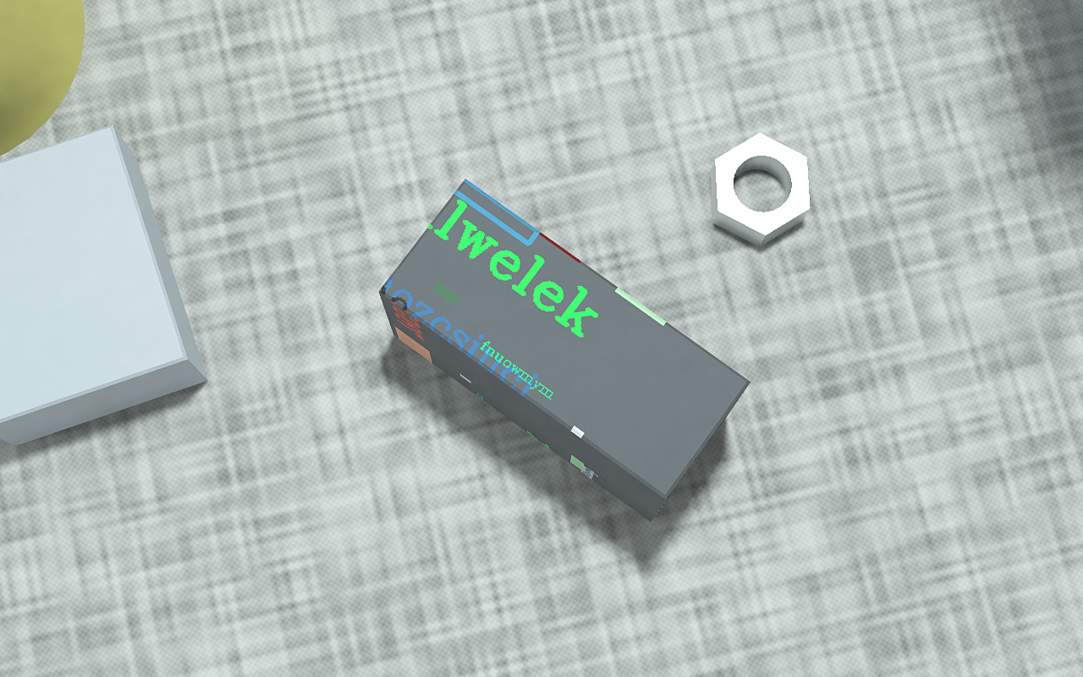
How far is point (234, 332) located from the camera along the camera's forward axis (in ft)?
1.736

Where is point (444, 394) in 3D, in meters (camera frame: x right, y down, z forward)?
(-0.027, 0.016, 0.526)

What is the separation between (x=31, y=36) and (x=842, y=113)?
0.744ft

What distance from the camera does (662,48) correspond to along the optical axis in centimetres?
54.7

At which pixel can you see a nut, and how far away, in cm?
(772, 162), 53.1 cm

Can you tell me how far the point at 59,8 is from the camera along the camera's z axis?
1.698 ft

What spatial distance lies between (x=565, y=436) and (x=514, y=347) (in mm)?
28

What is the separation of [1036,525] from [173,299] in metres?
0.244

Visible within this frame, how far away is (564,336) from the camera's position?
471 mm

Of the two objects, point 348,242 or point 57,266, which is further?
point 348,242

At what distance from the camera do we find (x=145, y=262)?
19.62 inches

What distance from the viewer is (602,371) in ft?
1.540

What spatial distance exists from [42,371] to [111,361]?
0.059ft

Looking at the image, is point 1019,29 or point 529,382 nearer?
point 529,382

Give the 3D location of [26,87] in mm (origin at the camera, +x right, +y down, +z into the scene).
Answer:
(-141, -69, 515)

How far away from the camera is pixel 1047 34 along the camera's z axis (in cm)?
54.9

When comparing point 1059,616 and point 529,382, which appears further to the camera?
point 1059,616

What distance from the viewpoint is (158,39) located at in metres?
0.546
